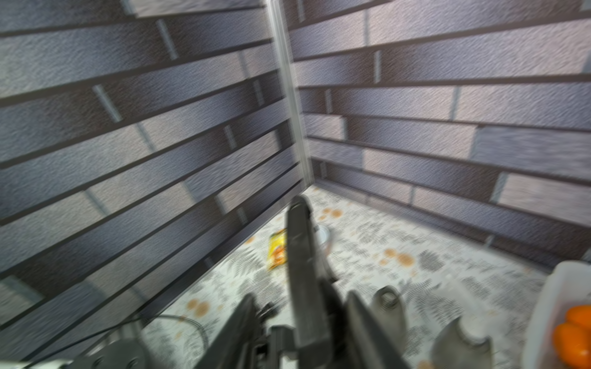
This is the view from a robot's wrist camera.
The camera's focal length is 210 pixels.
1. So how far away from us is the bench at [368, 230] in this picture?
It's about 0.672m away.
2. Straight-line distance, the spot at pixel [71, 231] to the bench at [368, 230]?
Best guess: 0.753m.
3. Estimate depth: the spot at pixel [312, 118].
Roughly 0.790m from the viewpoint.
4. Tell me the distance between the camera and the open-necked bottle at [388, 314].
The depth is 0.351m.
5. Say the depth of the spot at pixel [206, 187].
Its depth is about 0.640m.
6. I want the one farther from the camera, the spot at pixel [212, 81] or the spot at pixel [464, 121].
Probably the spot at pixel [212, 81].
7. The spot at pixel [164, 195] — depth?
0.559m.
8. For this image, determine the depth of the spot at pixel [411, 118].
Estimated at 0.555m.
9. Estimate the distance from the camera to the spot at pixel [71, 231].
It's roughly 0.446m from the lens.
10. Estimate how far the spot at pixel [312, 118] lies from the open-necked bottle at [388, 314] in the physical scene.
Around 0.633m, point to point.
